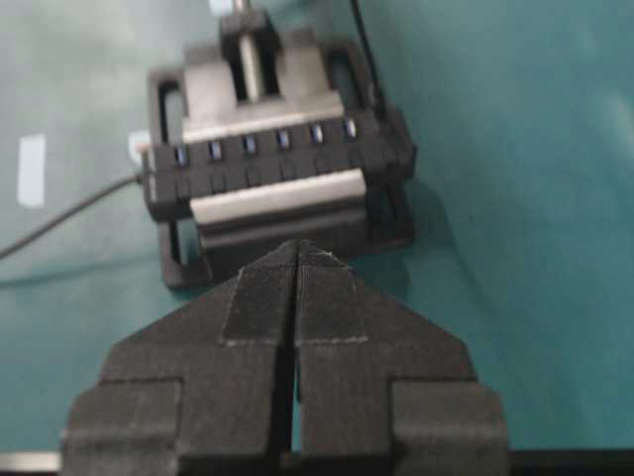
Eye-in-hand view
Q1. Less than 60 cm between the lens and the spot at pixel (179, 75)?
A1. yes

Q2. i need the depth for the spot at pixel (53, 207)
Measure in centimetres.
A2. 44.0 cm

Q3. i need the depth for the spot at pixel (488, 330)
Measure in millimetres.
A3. 380 mm

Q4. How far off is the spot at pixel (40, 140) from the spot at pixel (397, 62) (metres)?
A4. 0.271 m

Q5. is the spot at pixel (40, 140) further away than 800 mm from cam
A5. no

